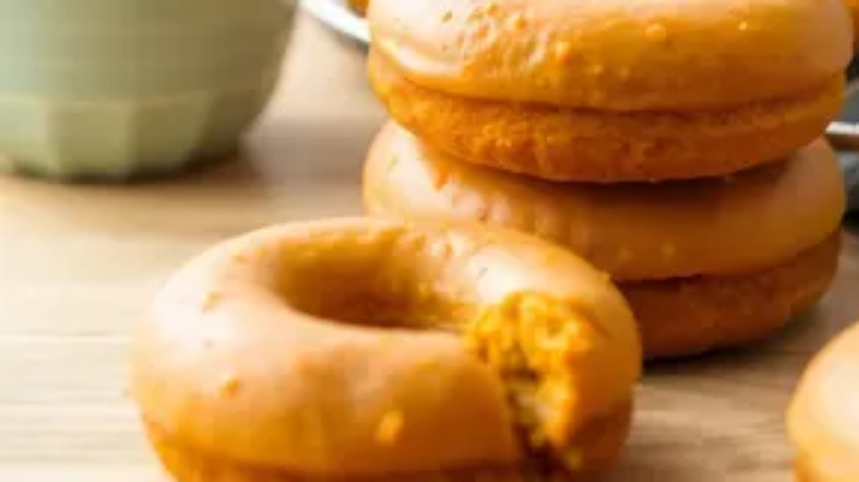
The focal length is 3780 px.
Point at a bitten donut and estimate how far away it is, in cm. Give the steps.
Location: (384, 379)
Opposite edges: (135, 379), (634, 373)
Size in the image = √((634 − 135)² + (379 − 373)²) = 499 px
Actual size ≈ 7.9 cm
Distance = focal length × actual size ÷ size in the image = 3780 × 7.9 ÷ 499 = 59.8 cm
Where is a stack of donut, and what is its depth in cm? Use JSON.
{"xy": [622, 111], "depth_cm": 64.5}
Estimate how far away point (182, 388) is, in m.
0.600
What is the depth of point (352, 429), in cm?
58.5
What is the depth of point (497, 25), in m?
0.652
